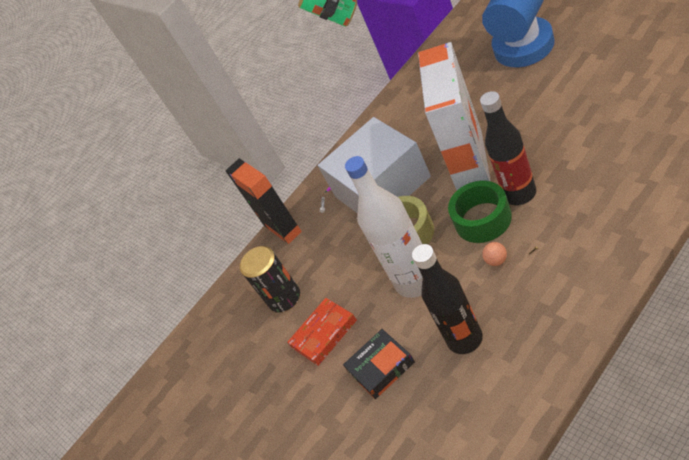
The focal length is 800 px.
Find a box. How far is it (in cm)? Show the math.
Location: (321, 331)
Edges: (302, 354), (341, 308)
Size in pixels = √((341 − 302)² + (354 − 308)²) = 60 px
Actual size ≈ 10.4 cm
Depth = focal length × actual size / size in pixels = 800 × 10.4 / 60 = 138.7 cm
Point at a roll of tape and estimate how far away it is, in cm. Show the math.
Location: (484, 225)
Edges: (470, 182), (489, 241)
Size in pixels = √((489 − 470)² + (241 − 182)²) = 62 px
Actual size ≈ 11.2 cm
Depth = focal length × actual size / size in pixels = 800 × 11.2 / 62 = 144.5 cm
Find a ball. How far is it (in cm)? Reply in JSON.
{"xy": [494, 254], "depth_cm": 132.0}
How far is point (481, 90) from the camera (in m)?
1.63
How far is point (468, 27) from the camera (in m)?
1.77
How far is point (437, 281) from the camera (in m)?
1.15
